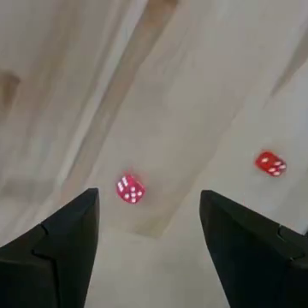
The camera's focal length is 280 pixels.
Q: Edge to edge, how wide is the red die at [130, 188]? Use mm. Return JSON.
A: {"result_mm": 21}
